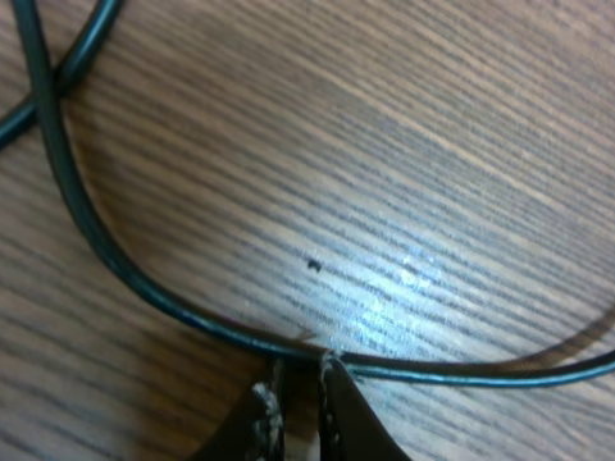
In terms of distance from the camera, does the surface at (x=538, y=217) exceed the surface at (x=12, y=234)? Reply YES or NO.
=> YES
Give the 3D distance separating the surface at (x=538, y=217) and the surface at (x=12, y=215). Report lengths in inches. Leave out the unit.
=> 5.2
What's the difference between how far the surface at (x=533, y=28) is and how far the surface at (x=12, y=215) is from the camera? Report lengths in inches. Leave out the unit.
=> 1.0
What's the as-the-crow-flies distance from the surface at (x=322, y=242) to the surface at (x=533, y=28)? Report lengths in inches. Leave out the unit.
=> 3.4
Work out how far the surface at (x=242, y=174) is from the camera's viewpoint. Report lengths in inches. Leave out the unit.
=> 4.0
